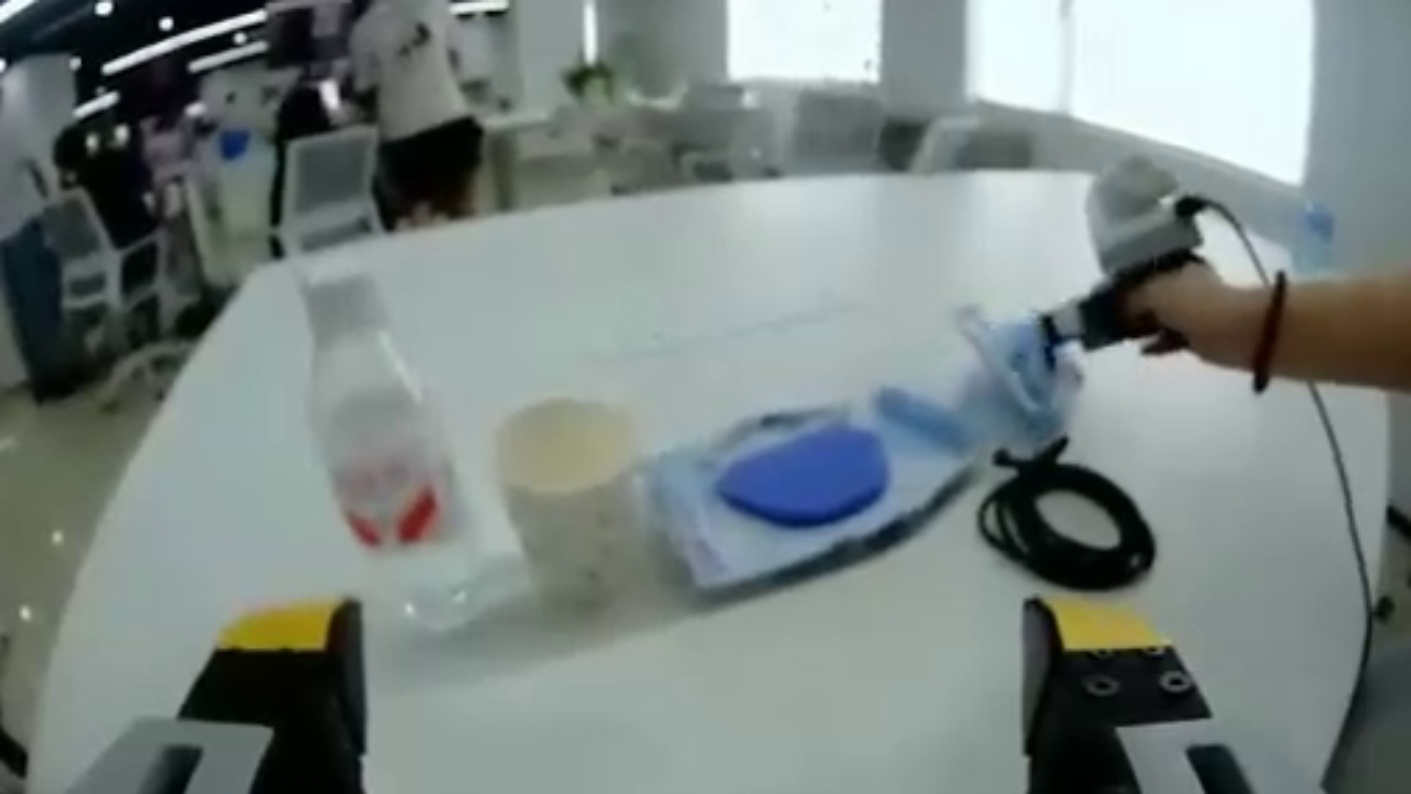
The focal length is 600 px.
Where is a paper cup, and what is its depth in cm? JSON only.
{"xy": [568, 454], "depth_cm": 25.6}
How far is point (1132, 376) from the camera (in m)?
0.45
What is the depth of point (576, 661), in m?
0.24
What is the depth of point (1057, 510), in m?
0.31
